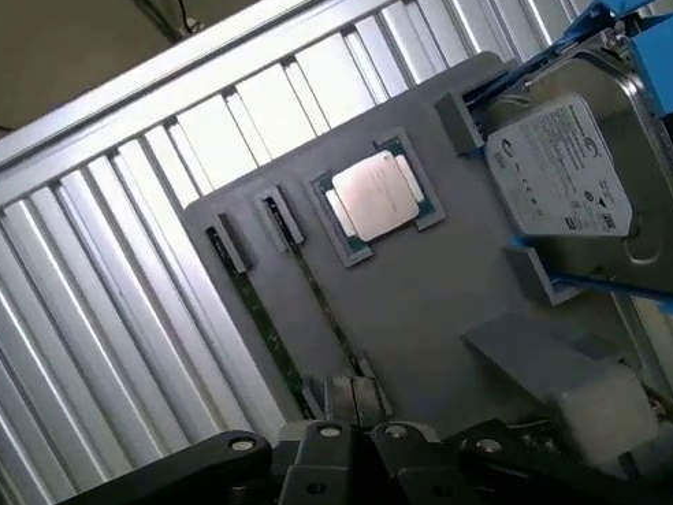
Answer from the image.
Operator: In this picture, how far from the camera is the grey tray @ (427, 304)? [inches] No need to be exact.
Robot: Approximately 13 inches.
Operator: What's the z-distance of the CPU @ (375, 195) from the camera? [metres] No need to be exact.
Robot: Around 0.30 metres.
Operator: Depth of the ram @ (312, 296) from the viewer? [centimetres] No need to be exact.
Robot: About 32 centimetres from the camera.
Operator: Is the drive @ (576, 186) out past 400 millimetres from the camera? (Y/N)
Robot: N
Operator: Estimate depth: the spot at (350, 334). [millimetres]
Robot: Approximately 323 millimetres.
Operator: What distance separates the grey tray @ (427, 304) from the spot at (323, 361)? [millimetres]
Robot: I'd say 71 millimetres.
